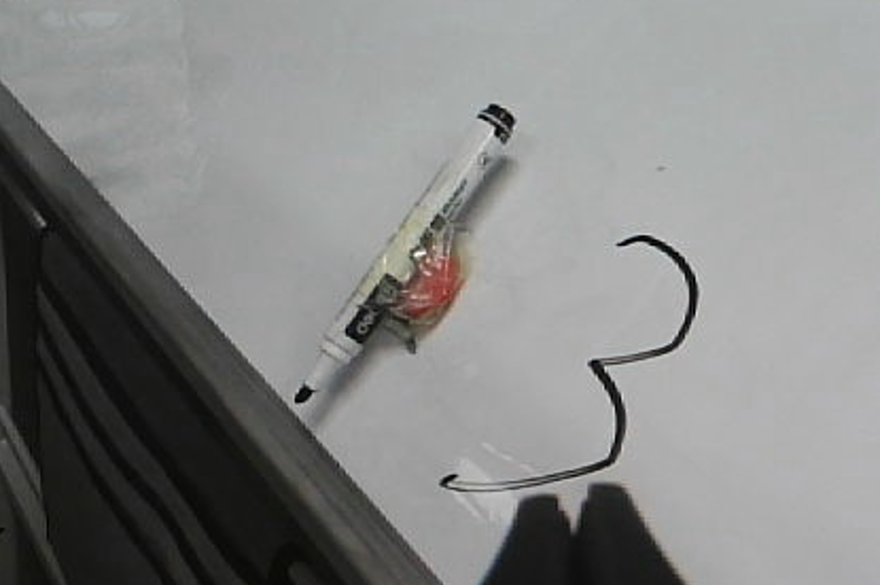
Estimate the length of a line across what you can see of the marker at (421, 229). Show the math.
True span ~ 14.1 cm
Endpoints: (298, 404), (507, 110)
Span in pixels = sqrt((507 - 298)**2 + (404 - 110)**2) = 361 px
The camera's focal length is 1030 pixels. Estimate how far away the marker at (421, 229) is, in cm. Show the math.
Depth = focal length * true span / span in pixels = 1030 * 14.1 / 361 = 40.2 cm
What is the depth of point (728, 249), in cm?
36.3
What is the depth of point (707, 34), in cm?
41.8
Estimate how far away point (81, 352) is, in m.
0.626
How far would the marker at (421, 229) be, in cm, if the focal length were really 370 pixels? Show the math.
Depth = focal length * true span / span in pixels = 370 * 14.1 / 361 = 14.5 cm
